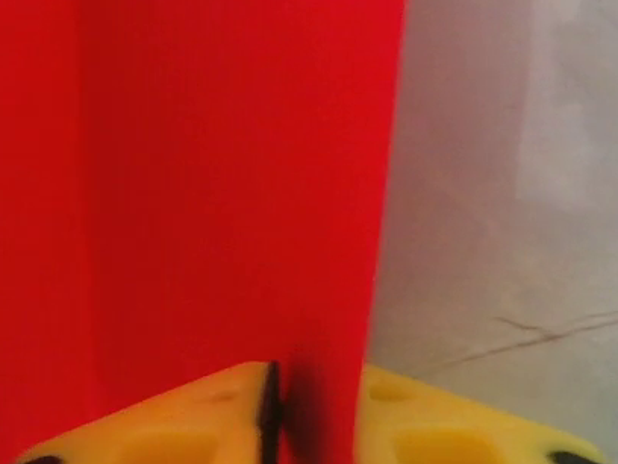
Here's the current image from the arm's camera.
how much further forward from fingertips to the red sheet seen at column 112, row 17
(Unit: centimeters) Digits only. 4.2
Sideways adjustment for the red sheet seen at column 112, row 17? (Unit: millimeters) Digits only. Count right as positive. -35
